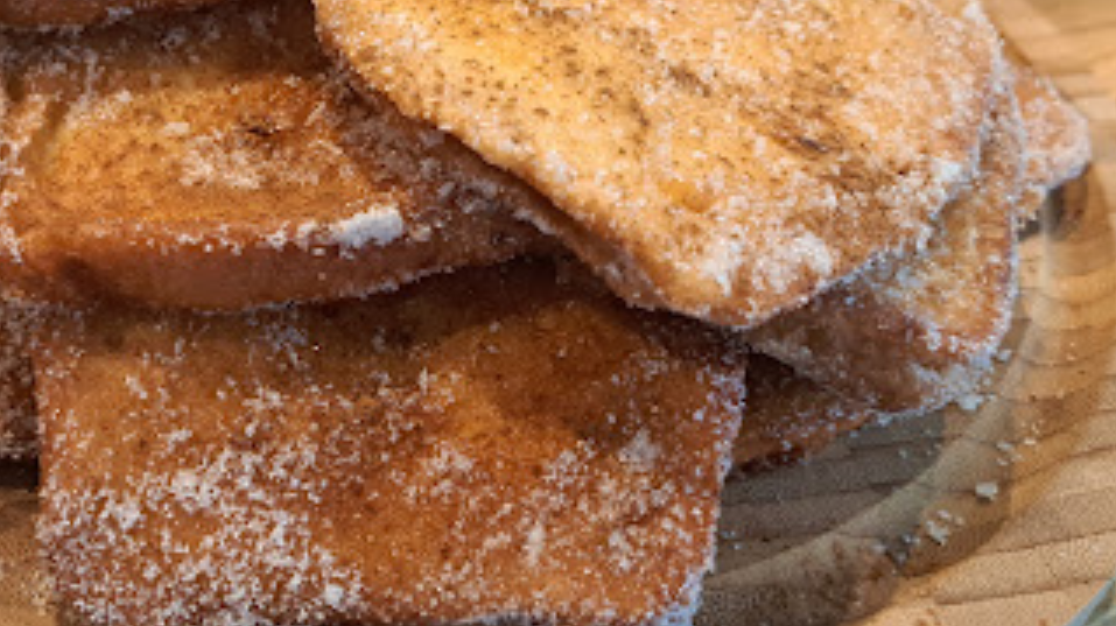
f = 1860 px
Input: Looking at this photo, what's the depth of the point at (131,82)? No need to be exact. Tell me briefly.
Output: Its depth is about 35 cm.
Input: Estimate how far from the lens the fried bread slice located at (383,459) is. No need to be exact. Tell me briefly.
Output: Roughly 31 cm from the viewpoint.
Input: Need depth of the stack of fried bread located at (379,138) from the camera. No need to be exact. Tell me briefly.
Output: Estimated at 33 cm.
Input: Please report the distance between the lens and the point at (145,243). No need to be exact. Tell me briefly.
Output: Looks like 31 cm.
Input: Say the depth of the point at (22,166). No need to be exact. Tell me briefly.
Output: I'd estimate 33 cm.
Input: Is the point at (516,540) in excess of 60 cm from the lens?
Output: no
